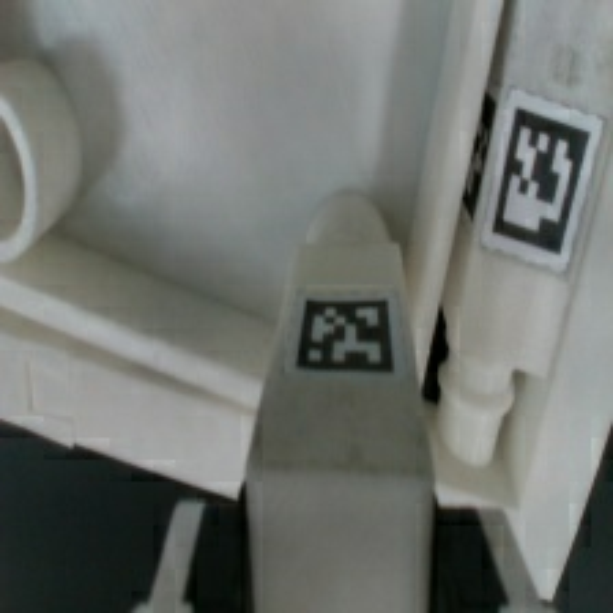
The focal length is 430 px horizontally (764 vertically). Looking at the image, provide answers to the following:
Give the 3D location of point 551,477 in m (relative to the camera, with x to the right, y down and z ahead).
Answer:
(0.076, 0.031, 0.137)

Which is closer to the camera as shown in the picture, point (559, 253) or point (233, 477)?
point (559, 253)

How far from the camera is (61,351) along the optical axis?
144 millimetres

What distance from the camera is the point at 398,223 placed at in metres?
0.15

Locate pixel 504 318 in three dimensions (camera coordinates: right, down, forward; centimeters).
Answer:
(5.7, 0.3, 12.6)

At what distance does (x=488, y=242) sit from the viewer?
0.12m

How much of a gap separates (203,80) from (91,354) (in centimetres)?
6.3

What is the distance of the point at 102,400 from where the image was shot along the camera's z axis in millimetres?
147

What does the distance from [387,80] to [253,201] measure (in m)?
0.05

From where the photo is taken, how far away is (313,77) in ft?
0.45

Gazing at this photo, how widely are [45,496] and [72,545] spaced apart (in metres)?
0.02

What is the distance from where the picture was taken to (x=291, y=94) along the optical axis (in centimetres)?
14.0

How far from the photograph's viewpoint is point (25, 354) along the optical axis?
14.5 cm

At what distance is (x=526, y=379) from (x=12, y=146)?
172mm

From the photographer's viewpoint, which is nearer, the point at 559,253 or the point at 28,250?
the point at 559,253

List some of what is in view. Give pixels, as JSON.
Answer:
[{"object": "leg", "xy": [348, 343]}]

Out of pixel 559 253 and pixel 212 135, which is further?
pixel 212 135

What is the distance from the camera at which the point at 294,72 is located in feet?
0.45
